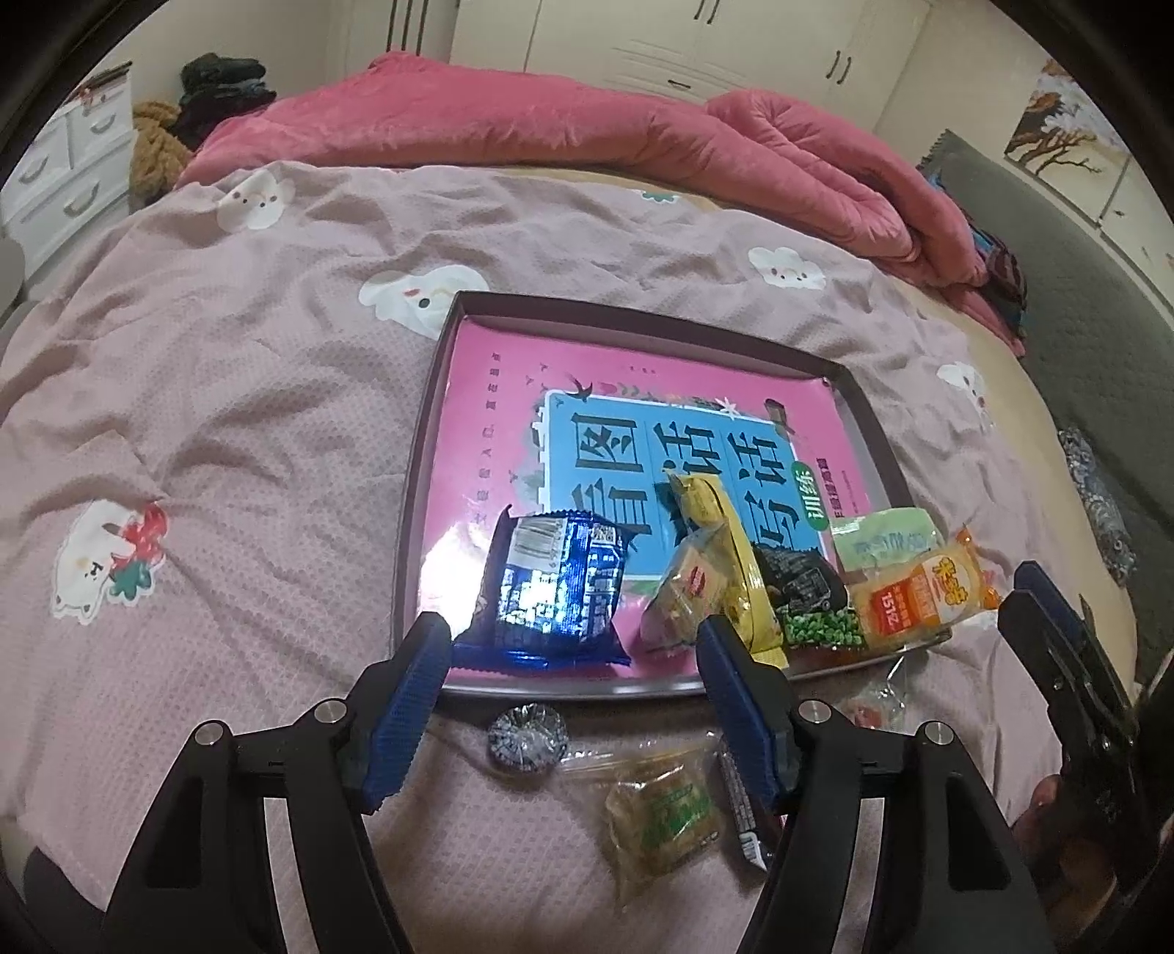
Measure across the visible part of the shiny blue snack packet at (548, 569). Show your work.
True size ≈ 6.5 cm
Edges: (542, 669), (553, 511)
Size in pixels = √((553 - 542)² + (669 - 511)²) = 158 px
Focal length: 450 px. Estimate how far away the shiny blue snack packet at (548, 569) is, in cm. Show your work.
Depth = focal length · true size / size in pixels = 450 · 6.5 / 158 = 18.5 cm
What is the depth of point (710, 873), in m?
0.143
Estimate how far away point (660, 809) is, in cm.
13.9
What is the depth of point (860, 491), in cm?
27.7
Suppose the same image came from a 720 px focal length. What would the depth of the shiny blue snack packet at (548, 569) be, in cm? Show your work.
Depth = focal length · true size / size in pixels = 720 · 6.5 / 158 = 29.6 cm
